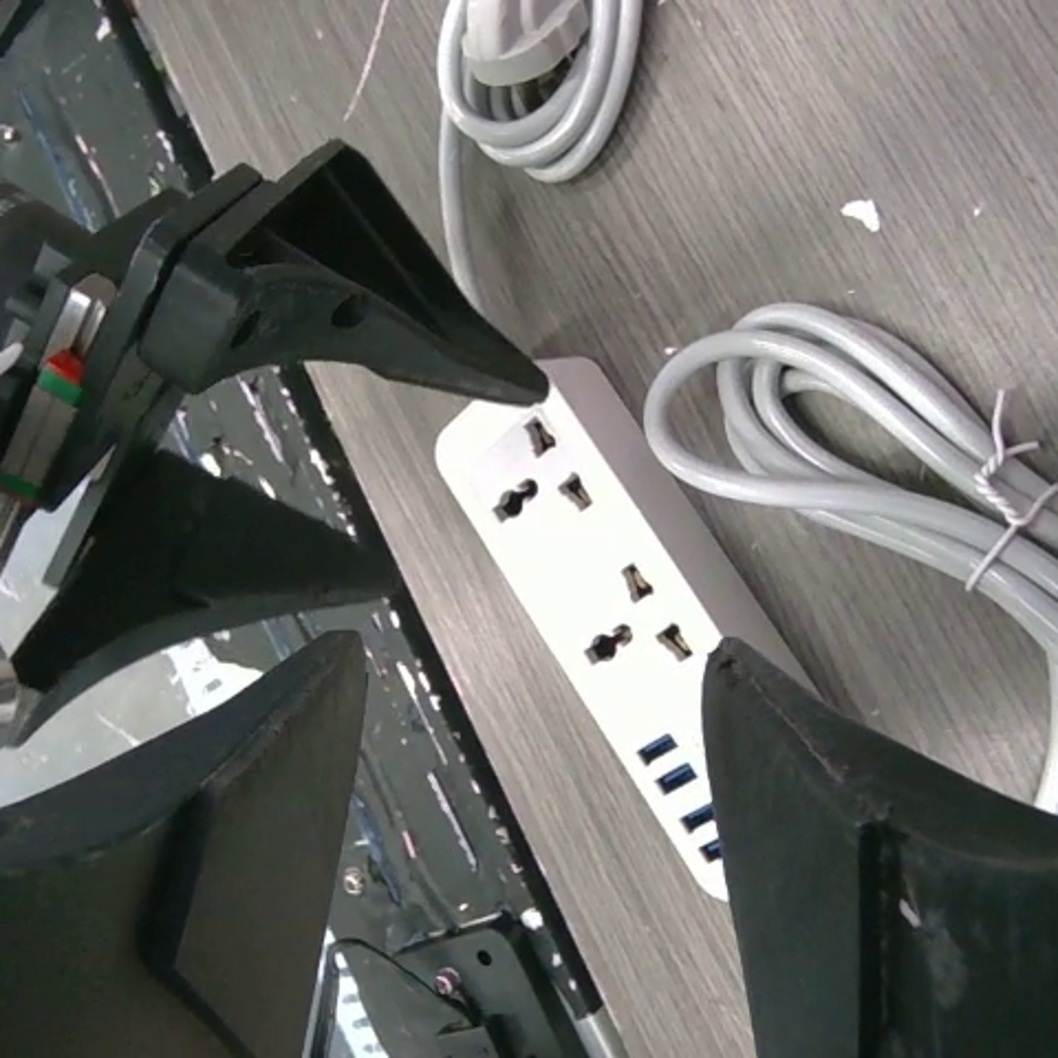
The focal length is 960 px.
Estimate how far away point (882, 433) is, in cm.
24.9
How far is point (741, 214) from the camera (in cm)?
25.8
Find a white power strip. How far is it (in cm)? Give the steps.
Location: (631, 594)
Edge pixels: (566, 671), (732, 568)
Apparent span = sqrt((732 - 566)^2 + (671 - 568)^2) = 195 px
Physical span ≈ 5.6 cm
Distance = focal length * physical span / apparent span = 960 * 5.6 / 195 = 27.6 cm
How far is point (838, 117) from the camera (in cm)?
24.1
